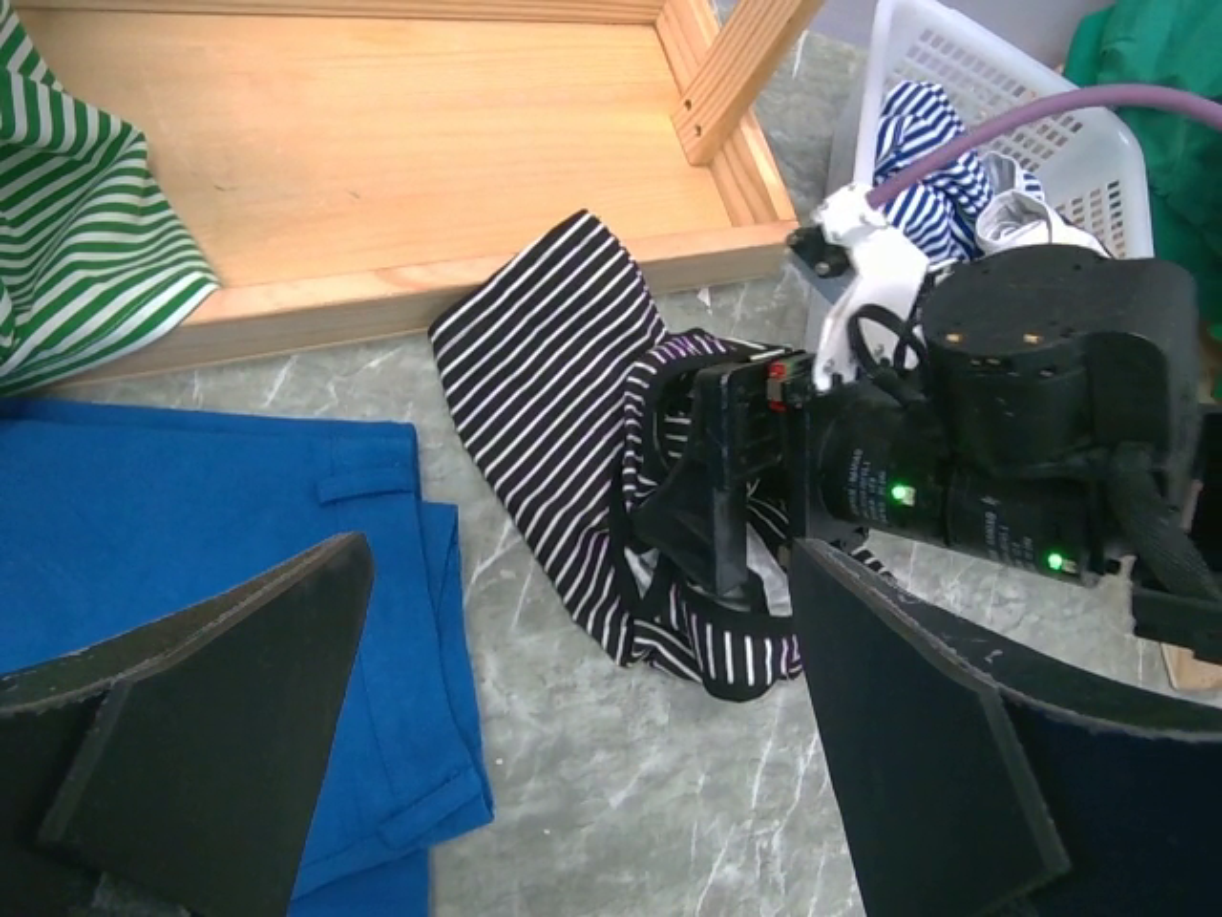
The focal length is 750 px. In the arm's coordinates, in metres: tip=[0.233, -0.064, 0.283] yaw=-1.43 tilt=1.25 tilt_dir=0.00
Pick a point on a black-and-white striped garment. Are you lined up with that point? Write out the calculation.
Black-and-white striped garment: at (554, 354)
Going straight down, the gripper lands at: (407, 651)
Error right in the picture ≈ 0.065 m
Error up in the picture ≈ 0.169 m
Picture right, in the arm's axes = (cos(yaw), sin(yaw)) = (cos(-1.43), sin(-1.43)) = (0.140, -0.990)
Picture up, in the arm's axes = (-sin(yaw), cos(yaw)) = (0.990, 0.140)
Move = error right * picture right + error up * picture up = 0.065 * (0.140, -0.990) + 0.169 * (0.990, 0.140) = (0.176, -0.041) m
Target = tip + move = (0.233, -0.064) + (0.176, -0.041) = (0.409, -0.105) m
Length of the move = sqrt(0.176^2 + (-0.041)^2) = 0.181 m
Lined up (within 0.02 m)? 0.181 >= 0.02, so no
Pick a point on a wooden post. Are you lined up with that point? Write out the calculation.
Wooden post: at (760, 29)
Going straight down, the gripper lands at: (407, 651)
Error right in the picture ≈ 0.163 m
Error up in the picture ≈ 0.370 m
Picture right, in the arm's axes = (cos(yaw), sin(yaw)) = (cos(-1.43), sin(-1.43)) = (0.140, -0.990)
Picture up, in the arm's axes = (-sin(yaw), cos(yaw)) = (0.990, 0.140)
Move = error right * picture right + error up * picture up = 0.163 * (0.140, -0.990) + 0.370 * (0.990, 0.140) = (0.389, -0.110) m
Target = tip + move = (0.233, -0.064) + (0.389, -0.110) = (0.622, -0.174) m
Length of the move = sqrt(0.389^2 + (-0.110)^2) = 0.404 m
Lined up (within 0.02 m)? 0.404 >= 0.02, so no
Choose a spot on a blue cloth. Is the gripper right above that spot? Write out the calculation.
Blue cloth: at (142, 511)
Going straight down, the gripper lands at: (407, 651)
Error right in the picture ≈ -0.124 m
Error up in the picture ≈ 0.056 m
Picture right, in the arm's axes = (cos(yaw), sin(yaw)) = (cos(-1.43), sin(-1.43)) = (0.140, -0.990)
Picture up, in the arm's axes = (-sin(yaw), cos(yaw)) = (0.990, 0.140)
Move = error right * picture right + error up * picture up = -0.124 * (0.140, -0.990) + 0.056 * (0.990, 0.140) = (0.038, 0.131) m
Target = tip + move = (0.233, -0.064) + (0.038, 0.131) = (0.271, 0.067) m
Length of the move = sqrt(0.038^2 + 0.131^2) = 0.136 m
Lined up (within 0.02 m)? 0.136 >= 0.02, so no
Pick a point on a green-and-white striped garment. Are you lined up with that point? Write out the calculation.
Green-and-white striped garment: at (104, 268)
Going straight down, the gripper lands at: (407, 651)
Error right in the picture ≈ -0.156 m
Error up in the picture ≈ 0.161 m
Picture right, in the arm's axes = (cos(yaw), sin(yaw)) = (cos(-1.43), sin(-1.43)) = (0.140, -0.990)
Picture up, in the arm's axes = (-sin(yaw), cos(yaw)) = (0.990, 0.140)
Move = error right * picture right + error up * picture up = -0.156 * (0.140, -0.990) + 0.161 * (0.990, 0.140) = (0.138, 0.177) m
Target = tip + move = (0.233, -0.064) + (0.138, 0.177) = (0.371, 0.113) m
Length of the move = sqrt(0.138^2 + 0.177^2) = 0.224 m
Lined up (within 0.02 m)? 0.224 >= 0.02, so no
